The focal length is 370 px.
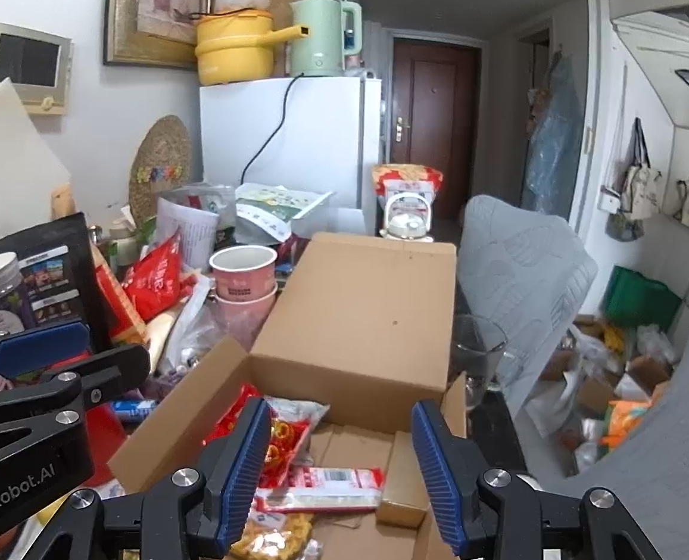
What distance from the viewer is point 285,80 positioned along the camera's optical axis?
2.826 feet

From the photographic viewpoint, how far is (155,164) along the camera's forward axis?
0.608m

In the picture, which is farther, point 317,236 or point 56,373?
point 317,236

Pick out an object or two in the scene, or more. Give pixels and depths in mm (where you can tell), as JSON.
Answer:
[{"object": "glass", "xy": [477, 347]}, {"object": "small gold box", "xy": [398, 477], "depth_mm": 310}, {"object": "red-and-white packet", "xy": [324, 489], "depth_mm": 317}, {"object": "red-and-gold snack packet", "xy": [282, 438], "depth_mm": 330}]

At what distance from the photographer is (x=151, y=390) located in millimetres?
425

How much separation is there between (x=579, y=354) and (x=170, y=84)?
1.884 m

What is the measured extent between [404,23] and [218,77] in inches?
112.49

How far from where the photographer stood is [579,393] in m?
1.251

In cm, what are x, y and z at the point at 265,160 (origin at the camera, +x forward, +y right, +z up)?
(96.2, -21.7, 33.2)

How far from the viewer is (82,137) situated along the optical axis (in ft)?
1.826

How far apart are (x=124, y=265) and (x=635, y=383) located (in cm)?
178.3

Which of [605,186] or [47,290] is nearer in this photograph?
[47,290]

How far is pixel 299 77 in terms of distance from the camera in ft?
2.819

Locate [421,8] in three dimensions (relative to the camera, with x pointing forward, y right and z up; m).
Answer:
(2.288, 0.605, 2.172)

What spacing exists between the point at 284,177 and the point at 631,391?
4.916ft

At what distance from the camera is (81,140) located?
55.4cm

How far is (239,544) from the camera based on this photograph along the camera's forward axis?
0.250m

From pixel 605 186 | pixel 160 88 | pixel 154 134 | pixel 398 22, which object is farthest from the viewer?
pixel 398 22
